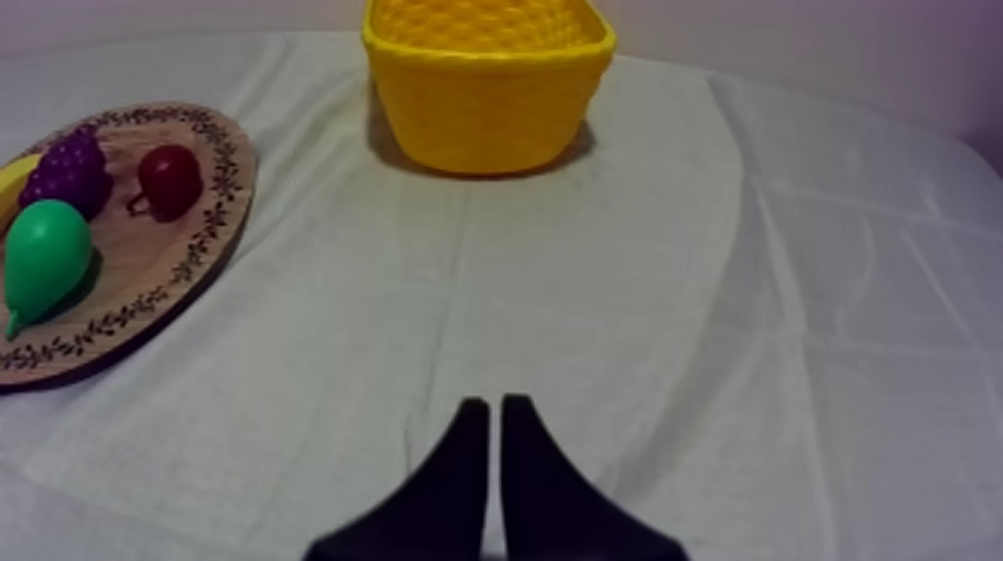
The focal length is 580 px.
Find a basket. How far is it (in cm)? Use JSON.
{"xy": [488, 64], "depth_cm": 33.5}
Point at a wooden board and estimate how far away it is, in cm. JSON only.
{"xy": [161, 257], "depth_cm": 32.4}
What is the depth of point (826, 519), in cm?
25.8
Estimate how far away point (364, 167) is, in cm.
41.3
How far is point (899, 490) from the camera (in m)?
0.271
